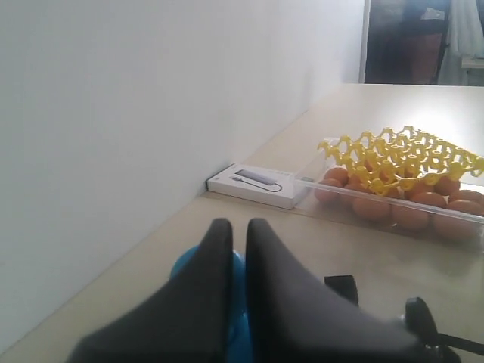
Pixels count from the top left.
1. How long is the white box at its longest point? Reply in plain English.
The estimated length of the white box is 6.4 inches.
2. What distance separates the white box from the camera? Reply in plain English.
The distance from the camera to the white box comes out to 24.7 inches.
